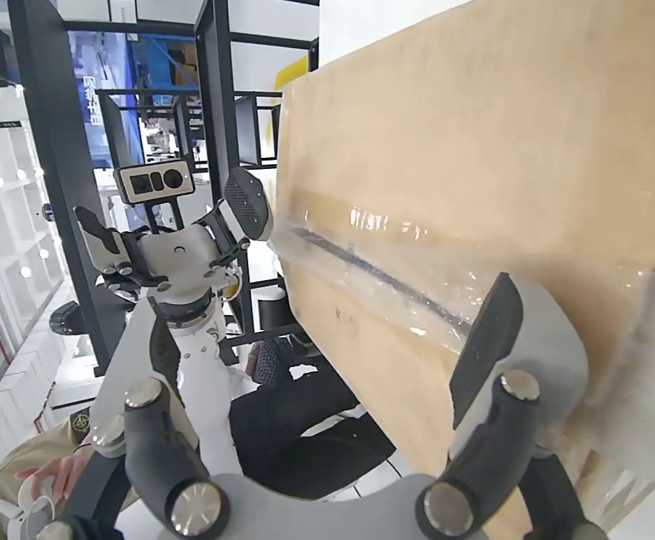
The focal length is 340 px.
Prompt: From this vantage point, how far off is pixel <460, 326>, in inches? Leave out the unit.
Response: 5.4

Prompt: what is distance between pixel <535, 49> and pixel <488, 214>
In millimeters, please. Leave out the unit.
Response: 53

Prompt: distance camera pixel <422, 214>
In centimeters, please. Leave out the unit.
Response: 14.8

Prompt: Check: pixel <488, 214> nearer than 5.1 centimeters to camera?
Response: No

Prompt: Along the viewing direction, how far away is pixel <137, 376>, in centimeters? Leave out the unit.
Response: 8.6

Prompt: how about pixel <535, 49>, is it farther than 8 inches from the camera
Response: No

